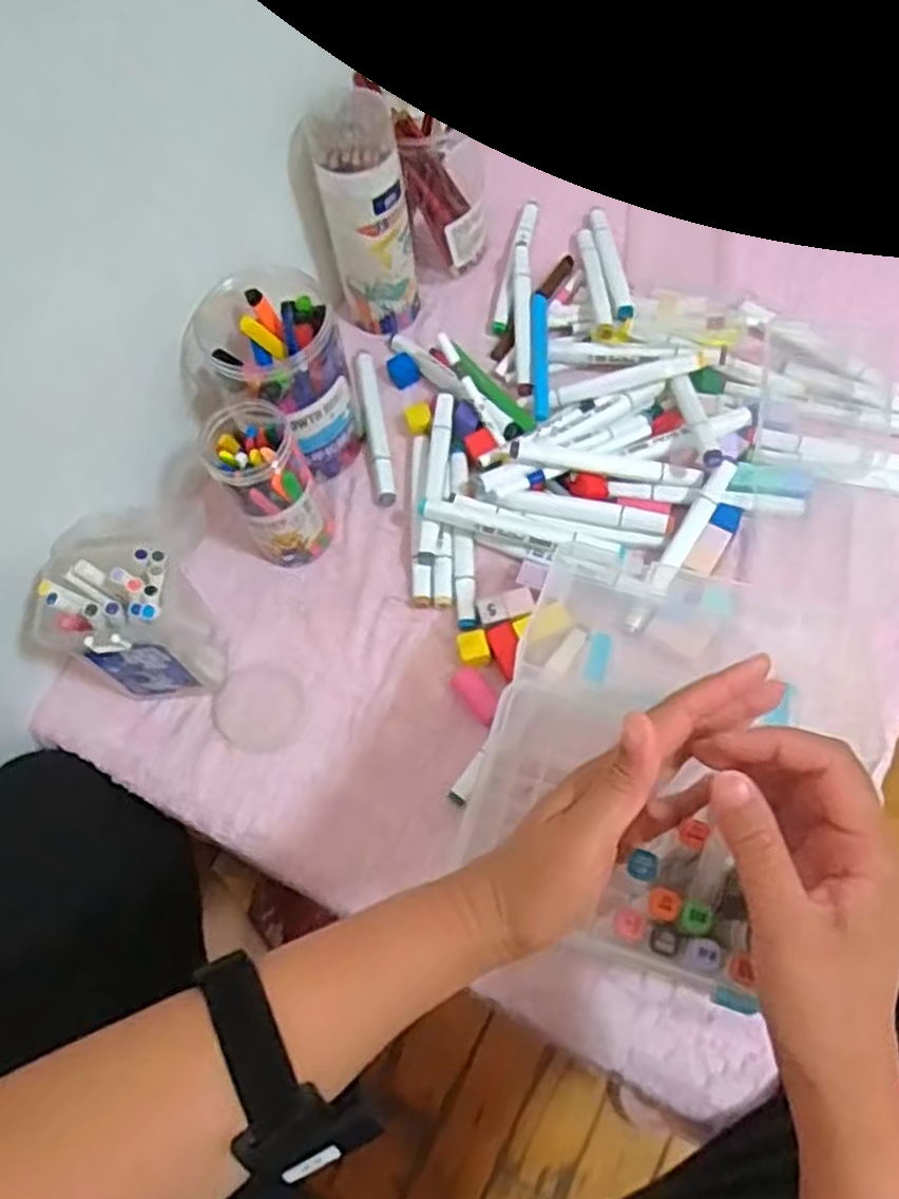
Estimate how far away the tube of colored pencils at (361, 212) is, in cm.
66.9
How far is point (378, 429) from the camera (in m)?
0.681
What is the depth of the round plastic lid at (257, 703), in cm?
59.8
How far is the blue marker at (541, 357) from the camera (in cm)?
68.6
